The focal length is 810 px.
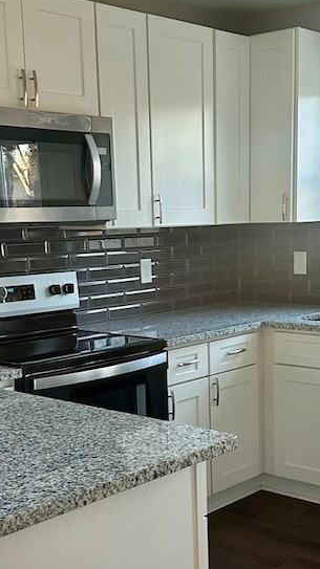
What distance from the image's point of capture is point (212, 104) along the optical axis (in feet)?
13.2

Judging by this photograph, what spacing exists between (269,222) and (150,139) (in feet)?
3.03

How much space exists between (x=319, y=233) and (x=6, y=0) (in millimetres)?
2070

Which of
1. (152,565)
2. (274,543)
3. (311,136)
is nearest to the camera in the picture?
(152,565)

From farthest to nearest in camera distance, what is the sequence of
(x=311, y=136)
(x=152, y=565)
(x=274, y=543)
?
(x=311, y=136) → (x=274, y=543) → (x=152, y=565)

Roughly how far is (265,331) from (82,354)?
48.0 inches

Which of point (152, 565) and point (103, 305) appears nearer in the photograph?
point (152, 565)

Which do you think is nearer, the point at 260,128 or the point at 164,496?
the point at 164,496

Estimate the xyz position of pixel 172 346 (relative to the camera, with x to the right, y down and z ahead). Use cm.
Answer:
(5, 26, 338)

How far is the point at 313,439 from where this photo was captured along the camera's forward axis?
3.77 m

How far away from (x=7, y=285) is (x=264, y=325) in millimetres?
1268

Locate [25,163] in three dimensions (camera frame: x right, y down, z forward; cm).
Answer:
(-49, -44, 305)

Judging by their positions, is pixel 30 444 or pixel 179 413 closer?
pixel 30 444

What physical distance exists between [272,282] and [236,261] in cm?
26

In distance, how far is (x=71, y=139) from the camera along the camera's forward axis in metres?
3.23

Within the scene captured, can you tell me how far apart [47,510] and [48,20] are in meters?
2.26

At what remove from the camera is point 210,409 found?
3.63 m

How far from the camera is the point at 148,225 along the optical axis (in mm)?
3716

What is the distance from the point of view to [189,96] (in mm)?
3881

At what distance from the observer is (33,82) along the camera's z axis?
313 cm

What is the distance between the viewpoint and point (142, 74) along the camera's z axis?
3.62 m

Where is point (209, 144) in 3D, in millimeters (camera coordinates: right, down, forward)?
(241, -674, 4007)

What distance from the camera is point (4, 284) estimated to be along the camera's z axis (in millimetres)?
3349
